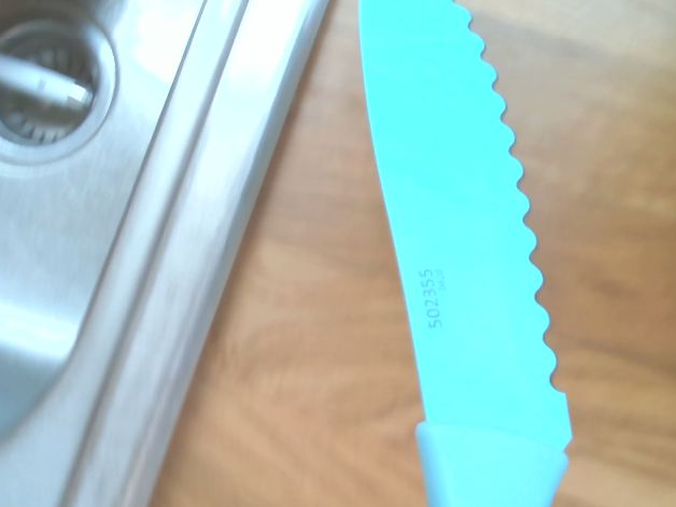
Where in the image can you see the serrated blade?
(454, 221)

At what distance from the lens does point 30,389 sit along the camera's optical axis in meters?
0.228

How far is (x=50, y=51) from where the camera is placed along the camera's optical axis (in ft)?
0.790

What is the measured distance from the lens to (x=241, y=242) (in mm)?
229

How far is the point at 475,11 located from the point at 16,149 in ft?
0.559

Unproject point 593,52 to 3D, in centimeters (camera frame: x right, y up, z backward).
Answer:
(8.8, 6.9, -22.6)

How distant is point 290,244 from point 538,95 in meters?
0.100

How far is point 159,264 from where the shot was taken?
8.95 inches

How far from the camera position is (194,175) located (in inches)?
9.03

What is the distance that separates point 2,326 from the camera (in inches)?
9.09

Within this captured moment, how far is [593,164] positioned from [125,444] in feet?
0.607

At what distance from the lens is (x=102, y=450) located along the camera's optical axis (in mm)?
224

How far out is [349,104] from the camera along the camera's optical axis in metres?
0.230

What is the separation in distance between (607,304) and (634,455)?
50 mm

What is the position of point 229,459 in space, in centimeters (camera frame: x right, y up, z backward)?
(-3.7, -7.0, -22.5)
